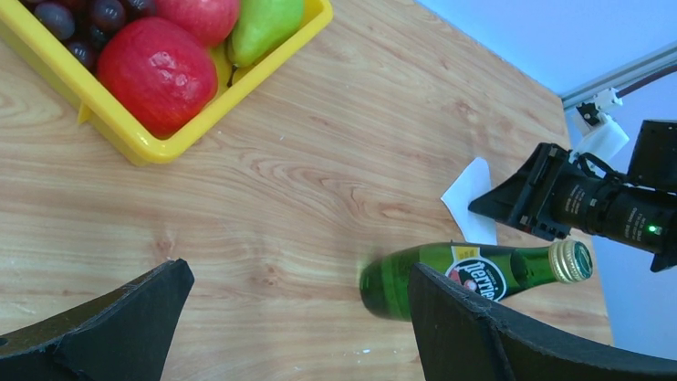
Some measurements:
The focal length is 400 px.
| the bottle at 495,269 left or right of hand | right |
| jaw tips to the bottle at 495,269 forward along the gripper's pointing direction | 7 centimeters |
